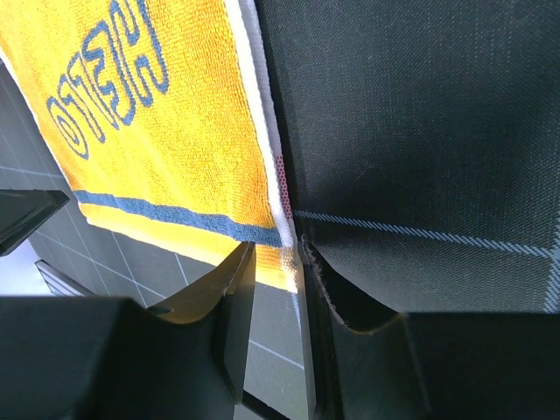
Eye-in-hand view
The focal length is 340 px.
I need the distance from the fingertips to the towel at (146,94).
a. 3.9 in b. 6.4 in
Answer:
a. 3.9 in
